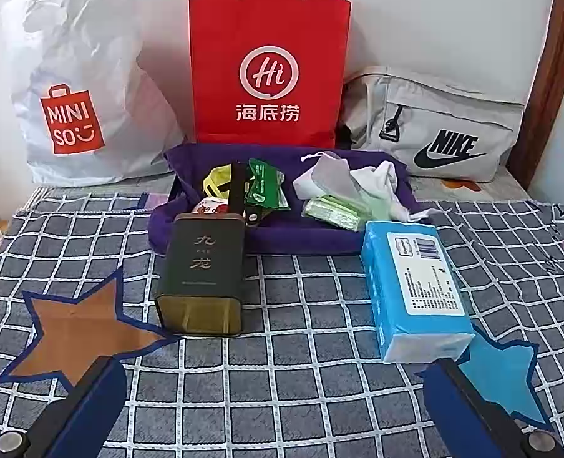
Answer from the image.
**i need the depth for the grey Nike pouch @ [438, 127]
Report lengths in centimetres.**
58.8 cm.

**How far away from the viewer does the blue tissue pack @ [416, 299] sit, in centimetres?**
35.0 cm.

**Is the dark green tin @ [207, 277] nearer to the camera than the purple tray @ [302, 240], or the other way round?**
The dark green tin.

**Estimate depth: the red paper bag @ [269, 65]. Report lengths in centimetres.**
52.4 cm.

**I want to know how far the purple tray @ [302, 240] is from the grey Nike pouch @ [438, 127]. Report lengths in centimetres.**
32.9 cm.

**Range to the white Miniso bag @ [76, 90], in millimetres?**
419 mm.

